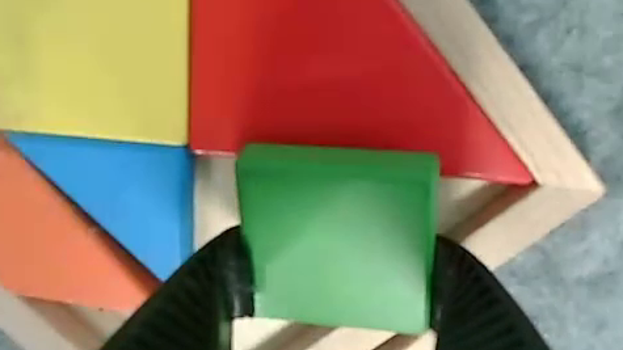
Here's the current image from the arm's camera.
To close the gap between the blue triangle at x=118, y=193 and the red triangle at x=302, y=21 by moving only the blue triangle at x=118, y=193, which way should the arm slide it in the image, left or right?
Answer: right
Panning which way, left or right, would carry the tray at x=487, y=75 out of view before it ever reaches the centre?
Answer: left
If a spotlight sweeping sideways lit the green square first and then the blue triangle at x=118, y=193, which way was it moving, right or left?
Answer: left
